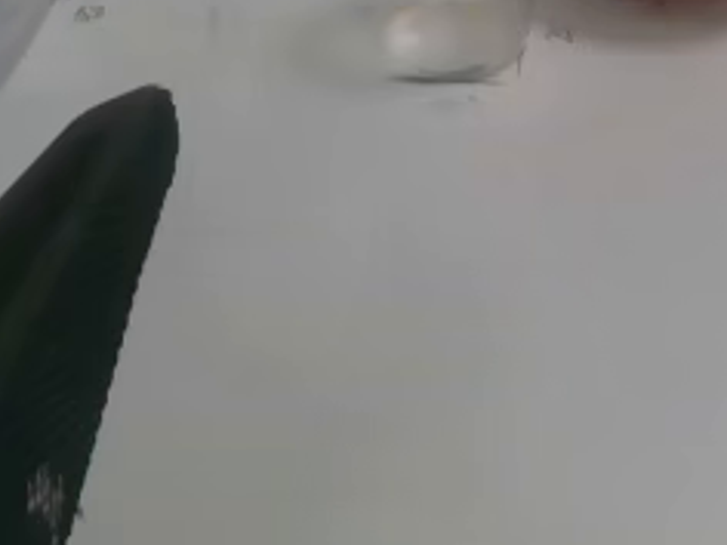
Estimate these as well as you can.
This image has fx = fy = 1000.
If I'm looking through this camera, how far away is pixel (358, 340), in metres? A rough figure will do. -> 0.34 m.
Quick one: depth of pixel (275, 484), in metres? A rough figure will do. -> 0.30 m.
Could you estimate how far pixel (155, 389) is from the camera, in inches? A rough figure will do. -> 13 in.
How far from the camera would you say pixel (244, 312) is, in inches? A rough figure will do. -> 14 in.
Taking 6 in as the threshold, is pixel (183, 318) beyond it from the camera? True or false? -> True.
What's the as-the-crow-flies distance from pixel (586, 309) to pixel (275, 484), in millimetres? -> 120 mm.
